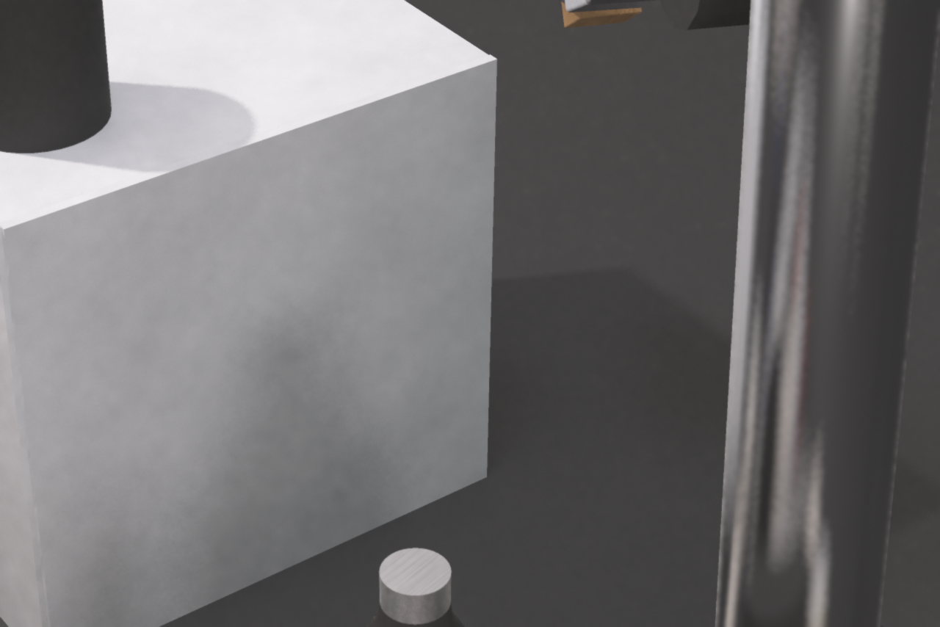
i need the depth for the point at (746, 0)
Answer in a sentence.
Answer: It's 1.13 m away.
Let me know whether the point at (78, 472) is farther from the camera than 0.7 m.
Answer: yes
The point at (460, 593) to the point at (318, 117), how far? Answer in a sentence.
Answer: They're about 0.32 m apart.
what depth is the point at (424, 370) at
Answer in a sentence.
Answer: It's 1.43 m away.
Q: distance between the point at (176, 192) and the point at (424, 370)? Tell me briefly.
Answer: approx 0.25 m
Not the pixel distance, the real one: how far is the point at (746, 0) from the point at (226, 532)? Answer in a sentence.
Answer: I get 0.48 m.
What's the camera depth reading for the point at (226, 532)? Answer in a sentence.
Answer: It's about 1.39 m away.
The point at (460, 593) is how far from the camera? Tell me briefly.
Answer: Close to 1.42 m.
